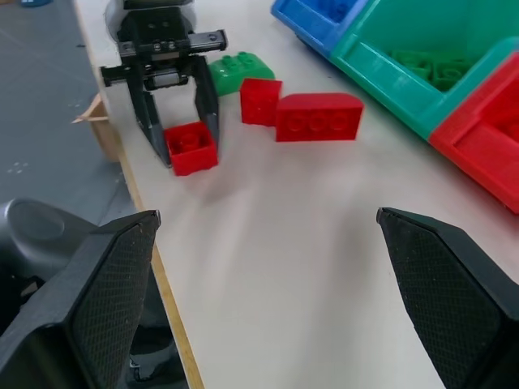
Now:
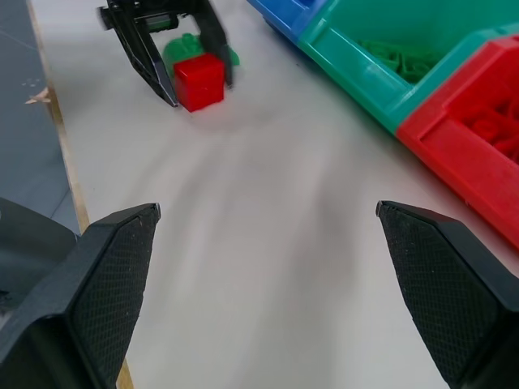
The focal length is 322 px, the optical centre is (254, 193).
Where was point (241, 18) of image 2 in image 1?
[273, 35]
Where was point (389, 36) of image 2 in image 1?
[420, 45]
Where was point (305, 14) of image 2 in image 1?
[336, 30]
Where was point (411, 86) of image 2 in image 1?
[442, 94]
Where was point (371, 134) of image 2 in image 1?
[405, 141]
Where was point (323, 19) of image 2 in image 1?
[354, 34]
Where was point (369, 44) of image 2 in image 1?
[399, 54]
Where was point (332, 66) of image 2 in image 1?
[364, 78]
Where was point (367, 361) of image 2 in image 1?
[407, 354]
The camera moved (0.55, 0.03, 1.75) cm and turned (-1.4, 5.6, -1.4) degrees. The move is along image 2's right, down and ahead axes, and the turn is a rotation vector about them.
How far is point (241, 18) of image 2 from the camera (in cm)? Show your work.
In image 1: (273, 35)
Lens distortion: small
Corrected for the turn = (273, 35) rotated by (1.4, -5.6, 1.4) degrees = (246, 26)
Shift in y = 26 - 18 = 8 px, too small to triangulate
Estimated depth ~ 34.5 cm
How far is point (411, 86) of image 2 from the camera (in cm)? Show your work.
In image 1: (442, 94)
Lens distortion: small
Corrected for the turn = (442, 94) rotated by (1.4, -5.6, 1.4) degrees = (405, 95)
Shift in y = 95 - 86 = 9 px, too small to triangulate
Estimated depth ~ 19.9 cm
